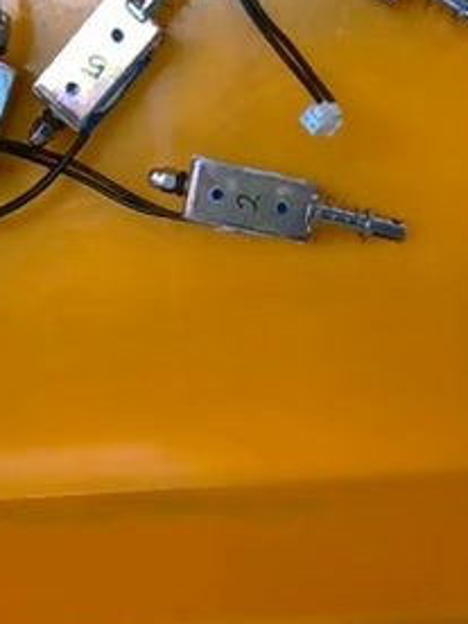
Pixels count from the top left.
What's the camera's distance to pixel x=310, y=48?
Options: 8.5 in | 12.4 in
8.5 in
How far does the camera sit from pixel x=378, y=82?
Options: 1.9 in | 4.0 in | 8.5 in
8.5 in
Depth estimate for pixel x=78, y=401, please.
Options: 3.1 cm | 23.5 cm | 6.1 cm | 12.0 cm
23.5 cm
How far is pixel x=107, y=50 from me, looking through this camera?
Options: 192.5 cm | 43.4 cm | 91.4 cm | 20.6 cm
20.6 cm
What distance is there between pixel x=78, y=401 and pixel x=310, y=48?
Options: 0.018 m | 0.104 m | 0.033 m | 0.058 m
0.104 m
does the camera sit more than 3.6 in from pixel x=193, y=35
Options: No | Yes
Yes
